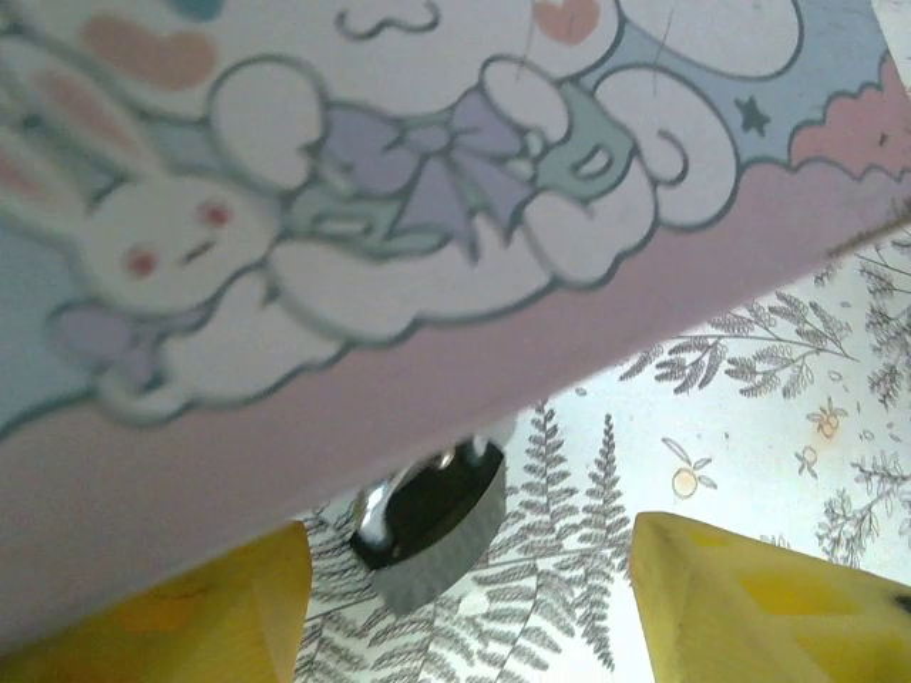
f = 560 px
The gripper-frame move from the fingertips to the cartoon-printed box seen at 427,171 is 5 mm left, 63 mm up and 11 mm back.
